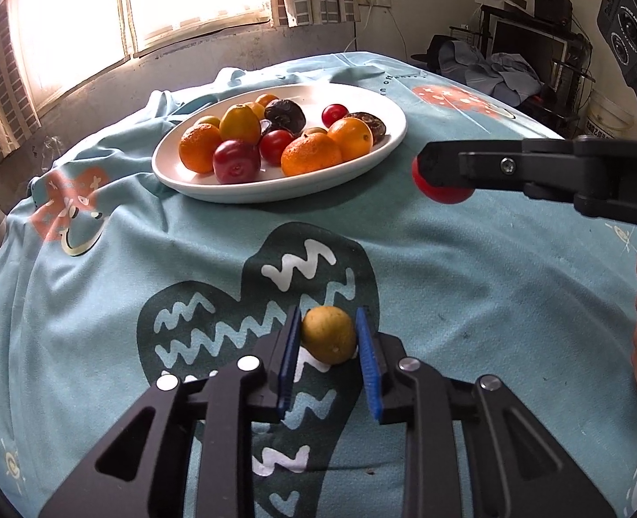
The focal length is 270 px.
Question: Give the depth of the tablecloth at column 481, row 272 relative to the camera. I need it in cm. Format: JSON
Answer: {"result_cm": 14.6}

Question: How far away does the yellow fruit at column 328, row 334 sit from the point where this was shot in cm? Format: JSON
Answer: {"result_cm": 11.3}

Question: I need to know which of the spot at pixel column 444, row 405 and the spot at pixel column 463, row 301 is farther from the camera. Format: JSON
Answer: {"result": "spot at pixel column 463, row 301"}

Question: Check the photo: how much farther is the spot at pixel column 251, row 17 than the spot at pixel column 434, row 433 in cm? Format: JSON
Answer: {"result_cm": 62.9}

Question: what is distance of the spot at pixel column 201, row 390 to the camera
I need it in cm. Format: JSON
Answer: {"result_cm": 7.5}

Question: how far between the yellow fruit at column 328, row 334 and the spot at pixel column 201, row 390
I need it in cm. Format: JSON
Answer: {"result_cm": 5.8}

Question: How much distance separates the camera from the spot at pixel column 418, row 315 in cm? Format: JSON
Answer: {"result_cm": 13.7}

